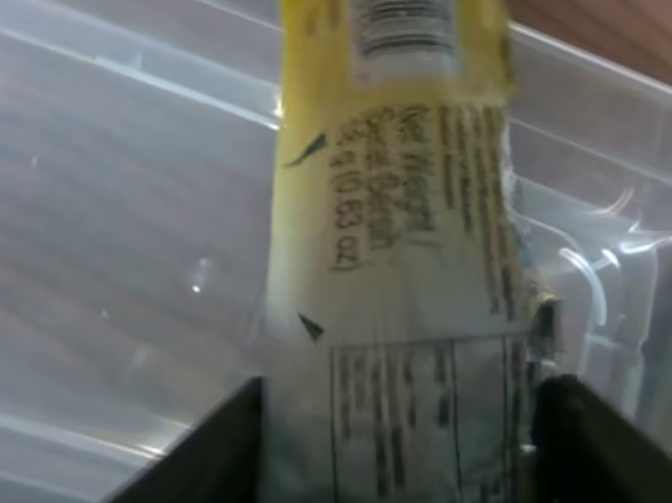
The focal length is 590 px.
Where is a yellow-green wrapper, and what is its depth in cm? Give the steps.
Position in the image: (395, 144)
Edge pixels: (274, 197), (510, 198)
Size in the image = √((510 - 274)² + (198 - 197)²) = 236 px
Actual size ≈ 3.4 cm
Depth = focal length · actual size / size in the image = 590 · 3.4 / 236 = 8.5 cm
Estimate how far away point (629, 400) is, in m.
0.217
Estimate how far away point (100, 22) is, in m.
0.211
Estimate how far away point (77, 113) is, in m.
0.203
